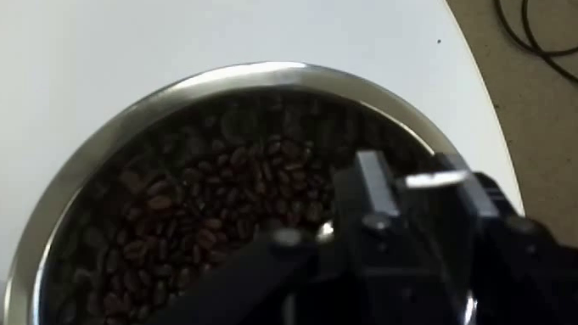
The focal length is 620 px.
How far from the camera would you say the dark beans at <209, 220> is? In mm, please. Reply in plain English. Seen from the camera, the dark beans at <209, 220> lie at a depth of 222 millimeters.
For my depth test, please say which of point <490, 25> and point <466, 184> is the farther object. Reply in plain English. From the camera's viewpoint, the farther of point <490, 25> and point <466, 184> is point <490, 25>.
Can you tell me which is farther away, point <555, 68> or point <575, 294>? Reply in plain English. From the camera's viewpoint, the farther of point <555, 68> and point <575, 294> is point <555, 68>.
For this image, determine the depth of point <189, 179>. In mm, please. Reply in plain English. The depth of point <189, 179> is 217 millimeters.
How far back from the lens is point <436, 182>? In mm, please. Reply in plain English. The depth at point <436, 182> is 158 millimeters.
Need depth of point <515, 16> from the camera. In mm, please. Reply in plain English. The camera is separated from point <515, 16> by 1177 millimeters.
